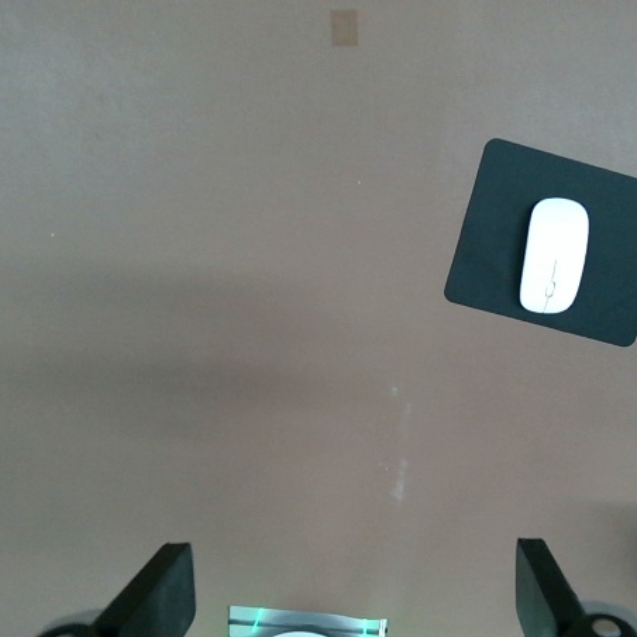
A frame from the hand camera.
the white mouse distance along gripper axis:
14.7 inches.
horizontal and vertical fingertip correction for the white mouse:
Right 6.6 inches, then up 4.5 inches.
